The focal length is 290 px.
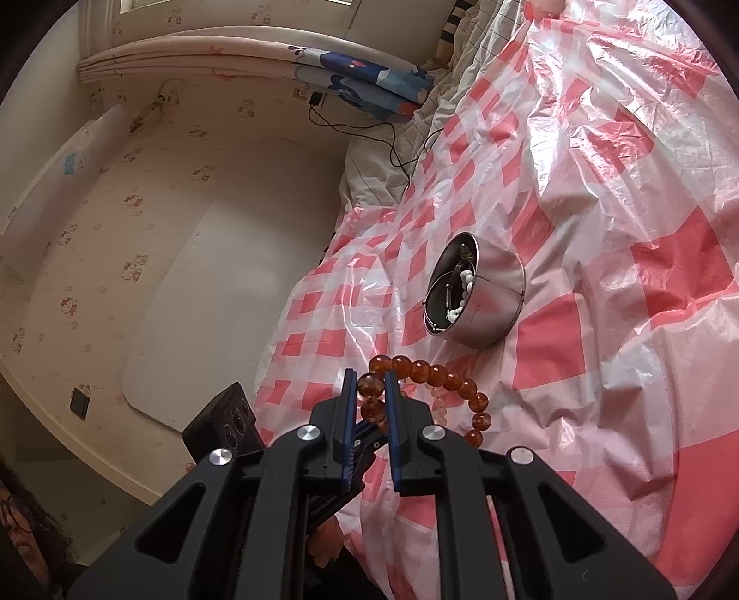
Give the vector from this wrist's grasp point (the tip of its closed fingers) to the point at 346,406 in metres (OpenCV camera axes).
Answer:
(-0.010, -0.003, -0.034)

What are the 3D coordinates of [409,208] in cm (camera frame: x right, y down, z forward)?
(9.3, -24.5, 65.4)

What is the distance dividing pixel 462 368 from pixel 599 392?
0.521 feet

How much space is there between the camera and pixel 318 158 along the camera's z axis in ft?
3.949

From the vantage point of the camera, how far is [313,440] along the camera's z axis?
75mm

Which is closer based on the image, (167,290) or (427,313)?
(427,313)

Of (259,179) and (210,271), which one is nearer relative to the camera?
(210,271)

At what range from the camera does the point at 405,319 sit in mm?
420

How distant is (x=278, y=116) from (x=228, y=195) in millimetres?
487

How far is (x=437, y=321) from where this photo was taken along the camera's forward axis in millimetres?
268

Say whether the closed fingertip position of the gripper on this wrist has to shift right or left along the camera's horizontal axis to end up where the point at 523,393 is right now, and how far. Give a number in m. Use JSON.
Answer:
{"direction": "right", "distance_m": 0.095}

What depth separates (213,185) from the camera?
38.91 inches

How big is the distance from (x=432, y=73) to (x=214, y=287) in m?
1.023

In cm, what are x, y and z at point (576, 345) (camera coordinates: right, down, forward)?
(11.4, 2.0, 12.7)

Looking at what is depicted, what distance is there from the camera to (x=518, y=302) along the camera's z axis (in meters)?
0.203

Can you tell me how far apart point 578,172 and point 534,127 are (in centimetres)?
11.4

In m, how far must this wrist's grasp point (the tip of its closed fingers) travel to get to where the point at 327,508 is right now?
0.087

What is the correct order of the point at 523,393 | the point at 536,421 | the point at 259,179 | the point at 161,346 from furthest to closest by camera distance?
the point at 259,179 > the point at 161,346 > the point at 523,393 > the point at 536,421

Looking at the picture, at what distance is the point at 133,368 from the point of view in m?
0.654

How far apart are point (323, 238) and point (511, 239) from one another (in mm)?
896

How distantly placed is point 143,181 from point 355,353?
1.266 meters

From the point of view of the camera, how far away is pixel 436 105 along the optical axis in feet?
2.177

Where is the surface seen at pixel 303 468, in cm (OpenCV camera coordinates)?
(-1.8, 4.3, 6.8)

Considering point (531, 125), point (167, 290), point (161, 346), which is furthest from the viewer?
point (167, 290)

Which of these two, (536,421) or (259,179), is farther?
(259,179)

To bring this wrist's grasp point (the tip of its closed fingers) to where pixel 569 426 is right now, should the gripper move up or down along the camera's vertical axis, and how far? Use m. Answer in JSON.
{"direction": "down", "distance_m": 0.023}

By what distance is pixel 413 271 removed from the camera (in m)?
0.442
